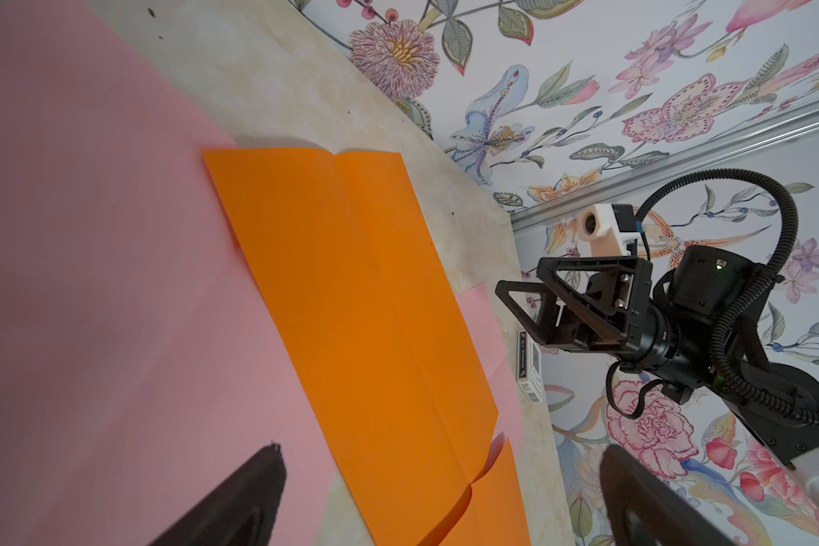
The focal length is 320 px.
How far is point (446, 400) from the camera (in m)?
0.295
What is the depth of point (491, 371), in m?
0.404
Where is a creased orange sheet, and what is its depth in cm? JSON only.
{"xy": [407, 440], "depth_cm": 23.6}
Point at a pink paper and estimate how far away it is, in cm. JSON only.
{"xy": [141, 376], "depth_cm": 12.0}
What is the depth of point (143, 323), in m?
0.123
